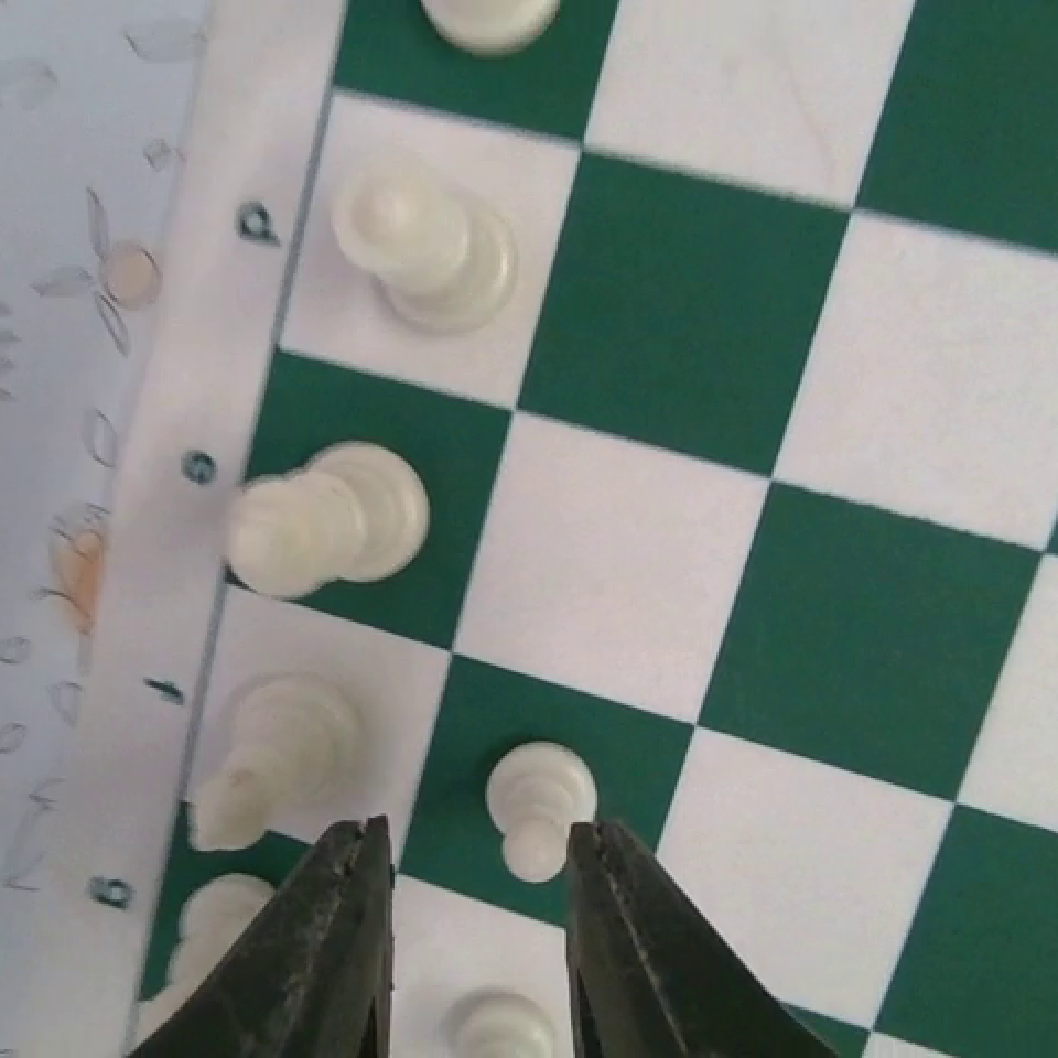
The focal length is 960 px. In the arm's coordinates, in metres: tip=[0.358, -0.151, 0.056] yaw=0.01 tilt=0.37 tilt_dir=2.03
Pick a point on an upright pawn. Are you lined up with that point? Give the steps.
Upright pawn: at (541, 805)
Where the gripper would land: (531, 723)
Error right in the image ~ 0.002 m
Error up in the image ~ -0.010 m
Image right, in the arm's axes = (cos(yaw), sin(yaw)) = (cos(0.01), sin(0.01)) = (1.000, 0.010)
Image up, in the arm's axes = (-sin(yaw), cos(yaw)) = (-0.010, 1.000)
Move = error right * image right + error up * image up = 0.002 * (1.000, 0.010) + (-0.010) * (-0.010, 1.000) = (0.002, -0.010) m
Target = tip + move = (0.358, -0.151) + (0.002, -0.010) = (0.360, -0.161) m
Distance to move = sqrt(0.002**2 + (-0.010)**2) = 0.010 m
Lined up (within 0.02 m)? 0.010 < 0.02, so yes
